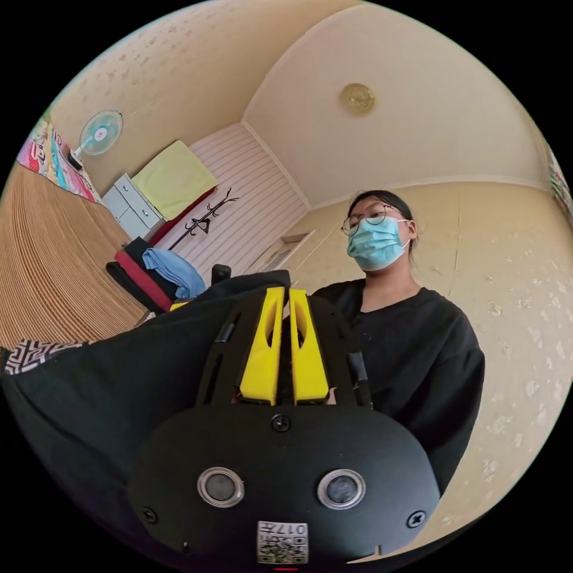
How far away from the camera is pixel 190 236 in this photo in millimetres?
2551

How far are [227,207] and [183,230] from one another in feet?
2.940

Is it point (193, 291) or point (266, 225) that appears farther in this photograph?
point (266, 225)

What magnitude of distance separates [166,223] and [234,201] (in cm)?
130.0

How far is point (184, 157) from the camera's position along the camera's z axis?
1896 millimetres

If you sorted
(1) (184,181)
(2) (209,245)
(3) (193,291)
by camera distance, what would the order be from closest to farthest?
(3) (193,291)
(1) (184,181)
(2) (209,245)

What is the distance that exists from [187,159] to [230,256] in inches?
76.50

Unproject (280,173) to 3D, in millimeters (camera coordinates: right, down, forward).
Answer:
(-164, -2562, 3131)

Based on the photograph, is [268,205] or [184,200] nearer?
[184,200]

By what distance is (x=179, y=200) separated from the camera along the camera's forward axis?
205.7 centimetres

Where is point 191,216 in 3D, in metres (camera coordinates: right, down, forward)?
(-1.653, -1.298, 2.438)

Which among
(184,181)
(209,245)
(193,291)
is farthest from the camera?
(209,245)

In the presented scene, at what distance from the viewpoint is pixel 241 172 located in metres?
2.743

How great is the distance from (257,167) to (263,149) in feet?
1.652

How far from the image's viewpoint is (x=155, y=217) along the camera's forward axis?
5.934 ft

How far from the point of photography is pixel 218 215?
106.99 inches

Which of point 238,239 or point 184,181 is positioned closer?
point 184,181

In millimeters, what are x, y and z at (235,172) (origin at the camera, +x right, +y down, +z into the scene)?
(-1025, -2309, 2687)

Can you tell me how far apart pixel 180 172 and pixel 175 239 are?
1.117m

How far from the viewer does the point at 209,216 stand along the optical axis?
259.4 centimetres

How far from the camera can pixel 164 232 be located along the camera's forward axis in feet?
7.376

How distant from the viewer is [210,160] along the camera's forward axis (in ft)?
7.776

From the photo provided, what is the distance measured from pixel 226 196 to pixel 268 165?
1218 mm
